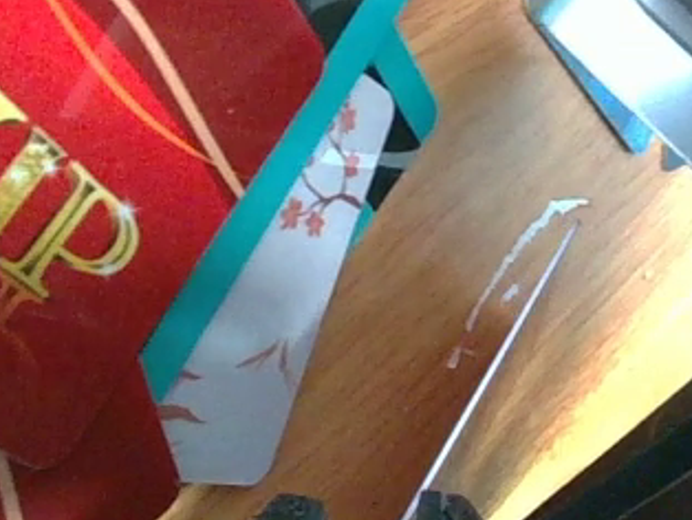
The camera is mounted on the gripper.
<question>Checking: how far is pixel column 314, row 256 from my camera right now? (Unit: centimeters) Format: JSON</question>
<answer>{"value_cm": 11.0}</answer>
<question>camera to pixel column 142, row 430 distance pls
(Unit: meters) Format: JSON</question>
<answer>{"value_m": 0.093}</answer>
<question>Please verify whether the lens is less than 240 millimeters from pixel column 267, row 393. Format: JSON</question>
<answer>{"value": true}</answer>
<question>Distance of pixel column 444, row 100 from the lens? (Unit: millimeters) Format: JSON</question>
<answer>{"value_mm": 125}</answer>
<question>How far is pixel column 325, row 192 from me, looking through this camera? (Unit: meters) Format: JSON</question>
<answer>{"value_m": 0.109}</answer>
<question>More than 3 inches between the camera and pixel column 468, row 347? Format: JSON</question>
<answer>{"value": true}</answer>
